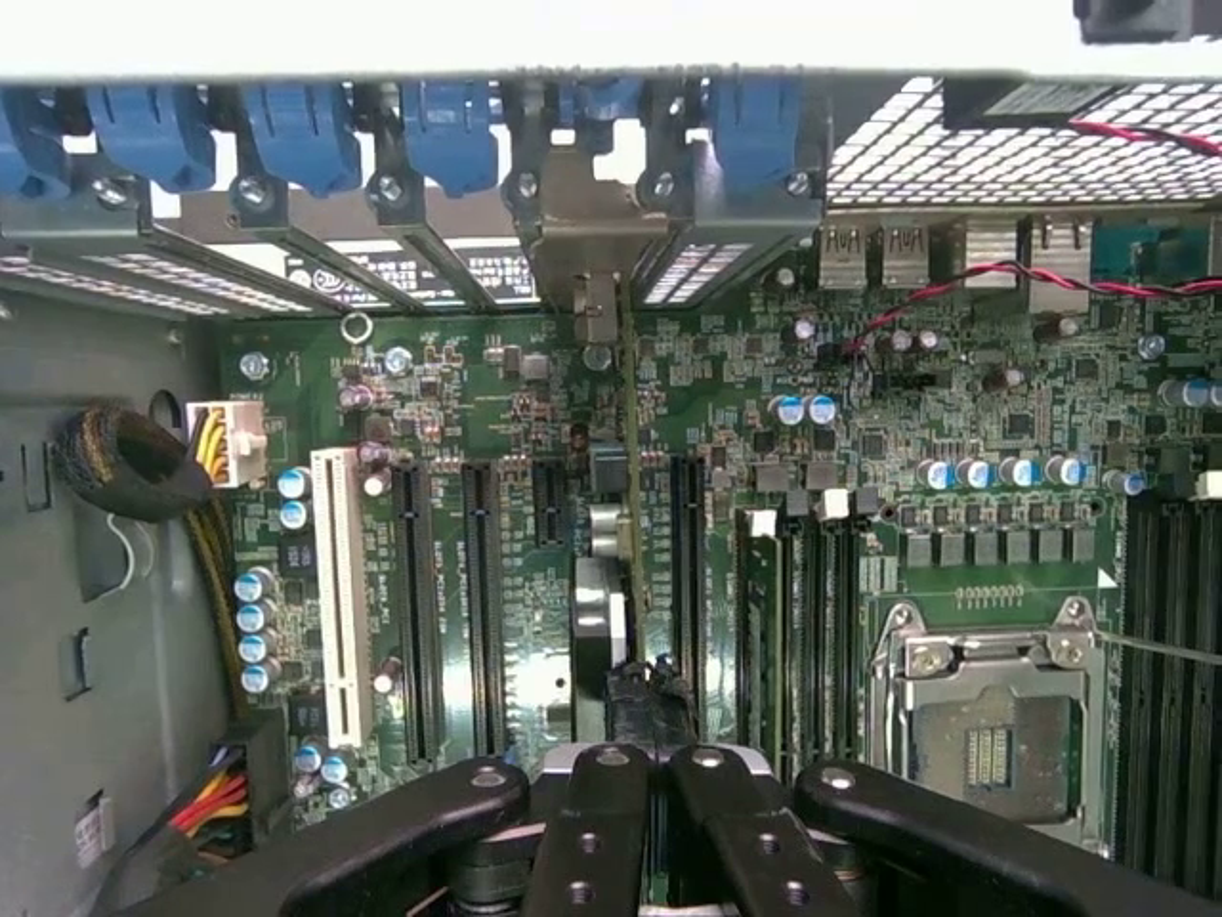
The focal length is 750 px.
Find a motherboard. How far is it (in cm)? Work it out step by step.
Position in the image: (860, 524)
Endpoints: (234, 523), (1129, 557)
Size in pixels = sqrt((1129 - 234)**2 + (557 - 523)**2) = 896 px
Real size ~ 27.5 cm
Distance from the camera = focal length * real size / size in pixels = 750 * 27.5 / 896 = 23.0 cm
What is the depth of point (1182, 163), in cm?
15.7
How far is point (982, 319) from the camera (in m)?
0.23
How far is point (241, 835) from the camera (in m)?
0.21
